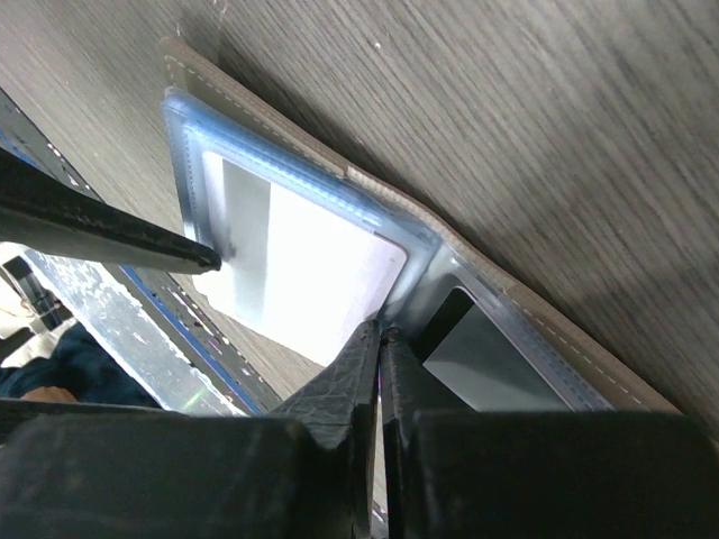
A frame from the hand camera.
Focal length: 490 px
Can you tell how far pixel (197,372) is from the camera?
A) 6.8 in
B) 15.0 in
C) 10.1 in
B) 15.0 in
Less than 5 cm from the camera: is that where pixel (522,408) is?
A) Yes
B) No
B) No
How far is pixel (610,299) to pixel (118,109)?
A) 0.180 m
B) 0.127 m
A) 0.180 m
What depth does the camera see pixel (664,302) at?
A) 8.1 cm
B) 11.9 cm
A) 8.1 cm
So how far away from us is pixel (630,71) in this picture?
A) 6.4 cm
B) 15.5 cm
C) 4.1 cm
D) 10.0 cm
A) 6.4 cm
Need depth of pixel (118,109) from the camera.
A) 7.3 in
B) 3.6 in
A) 7.3 in
